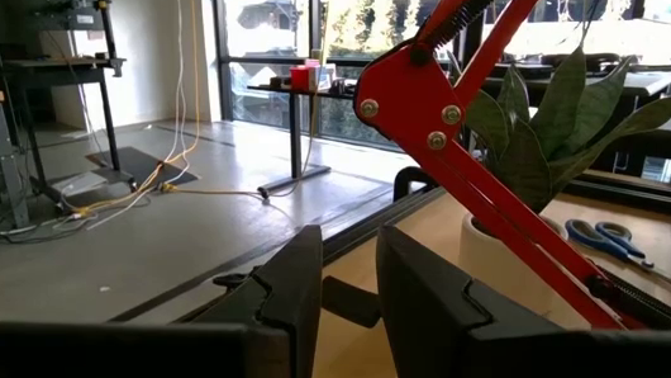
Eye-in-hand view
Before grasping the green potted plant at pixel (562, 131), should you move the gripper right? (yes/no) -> yes
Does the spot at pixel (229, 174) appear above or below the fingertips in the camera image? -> above
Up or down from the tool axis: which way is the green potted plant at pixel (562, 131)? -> down
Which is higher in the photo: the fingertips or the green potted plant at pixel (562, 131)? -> the green potted plant at pixel (562, 131)
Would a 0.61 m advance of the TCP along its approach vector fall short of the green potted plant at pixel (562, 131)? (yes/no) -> no
